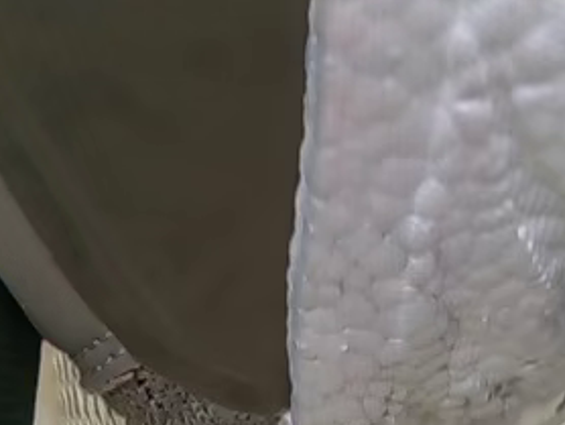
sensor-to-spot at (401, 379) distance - 7.8 centimeters
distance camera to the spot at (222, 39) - 6.1 centimeters
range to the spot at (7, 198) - 7.0 centimeters
